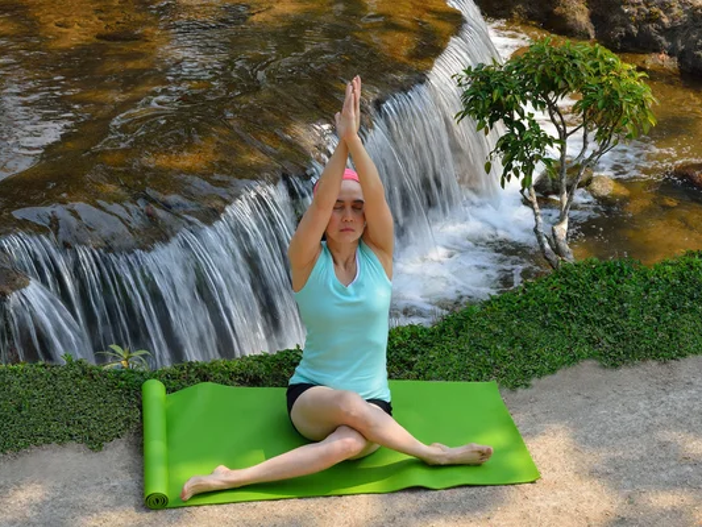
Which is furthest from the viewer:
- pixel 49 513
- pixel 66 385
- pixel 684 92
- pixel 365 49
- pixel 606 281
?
pixel 684 92

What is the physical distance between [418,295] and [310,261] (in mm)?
3624

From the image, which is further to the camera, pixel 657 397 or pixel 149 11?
pixel 149 11

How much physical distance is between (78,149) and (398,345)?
308 centimetres

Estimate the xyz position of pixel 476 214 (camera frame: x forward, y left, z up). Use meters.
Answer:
(9.40, -1.11, 0.44)

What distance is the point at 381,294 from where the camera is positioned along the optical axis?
178 inches

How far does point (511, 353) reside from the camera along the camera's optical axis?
17.9ft

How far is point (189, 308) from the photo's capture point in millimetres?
6622

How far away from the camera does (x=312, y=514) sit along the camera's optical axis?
421 centimetres

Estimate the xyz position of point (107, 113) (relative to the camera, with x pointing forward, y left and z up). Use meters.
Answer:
(8.05, 1.86, 1.14)

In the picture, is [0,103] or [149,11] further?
[149,11]

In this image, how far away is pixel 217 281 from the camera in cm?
678

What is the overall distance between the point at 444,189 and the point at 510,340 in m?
3.89

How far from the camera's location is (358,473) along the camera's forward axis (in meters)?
4.44

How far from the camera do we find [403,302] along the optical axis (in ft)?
26.0

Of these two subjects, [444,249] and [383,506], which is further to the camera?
[444,249]

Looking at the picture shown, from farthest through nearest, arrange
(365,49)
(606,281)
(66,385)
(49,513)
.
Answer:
1. (365,49)
2. (606,281)
3. (66,385)
4. (49,513)

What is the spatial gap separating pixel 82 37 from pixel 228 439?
6.09 m

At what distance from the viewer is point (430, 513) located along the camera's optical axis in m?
4.24

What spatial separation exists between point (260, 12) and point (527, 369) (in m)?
6.23

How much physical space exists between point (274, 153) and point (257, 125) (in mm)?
349

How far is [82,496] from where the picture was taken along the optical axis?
14.1 feet

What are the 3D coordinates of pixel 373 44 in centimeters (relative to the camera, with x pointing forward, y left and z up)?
(949, -20, 197)
